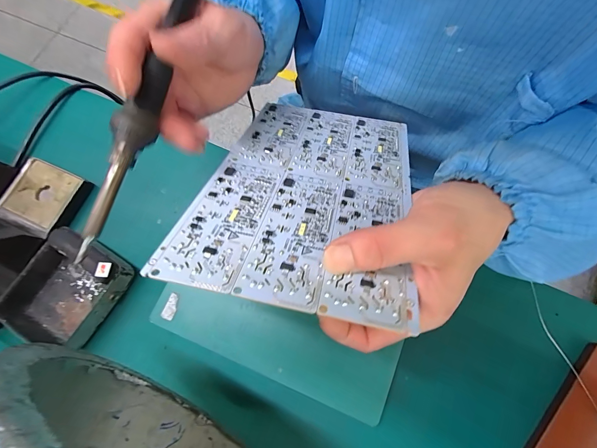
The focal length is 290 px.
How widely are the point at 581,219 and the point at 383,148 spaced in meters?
0.14

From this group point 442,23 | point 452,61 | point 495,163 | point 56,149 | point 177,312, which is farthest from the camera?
point 56,149

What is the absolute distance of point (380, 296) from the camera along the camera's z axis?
141 mm

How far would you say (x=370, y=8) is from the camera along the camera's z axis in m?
0.22

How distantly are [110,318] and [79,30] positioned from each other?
66.35 inches

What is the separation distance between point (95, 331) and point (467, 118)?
0.40m

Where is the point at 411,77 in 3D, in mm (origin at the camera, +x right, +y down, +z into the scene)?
(95, -121, 240)

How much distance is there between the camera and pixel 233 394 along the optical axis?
25.7 centimetres

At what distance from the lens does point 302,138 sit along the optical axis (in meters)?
0.25

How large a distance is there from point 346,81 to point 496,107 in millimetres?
133

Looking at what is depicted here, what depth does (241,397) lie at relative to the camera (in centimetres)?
25.5

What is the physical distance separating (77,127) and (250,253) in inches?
13.94

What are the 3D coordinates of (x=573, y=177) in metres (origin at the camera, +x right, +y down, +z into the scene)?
(0.143, -0.024, 0.144)

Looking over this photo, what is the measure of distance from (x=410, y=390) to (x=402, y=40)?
0.957 ft

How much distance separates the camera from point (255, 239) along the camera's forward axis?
0.17 metres

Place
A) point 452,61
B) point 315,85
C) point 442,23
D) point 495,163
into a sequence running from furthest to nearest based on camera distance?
point 315,85
point 452,61
point 442,23
point 495,163

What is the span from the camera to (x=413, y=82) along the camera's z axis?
24.3cm

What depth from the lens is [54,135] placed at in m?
0.36

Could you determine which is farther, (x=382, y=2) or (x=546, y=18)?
(x=382, y=2)

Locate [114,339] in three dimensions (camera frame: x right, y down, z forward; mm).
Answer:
(-169, 107, 276)

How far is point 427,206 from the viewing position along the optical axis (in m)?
0.14

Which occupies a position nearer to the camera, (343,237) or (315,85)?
(343,237)

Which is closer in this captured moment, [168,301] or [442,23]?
[442,23]
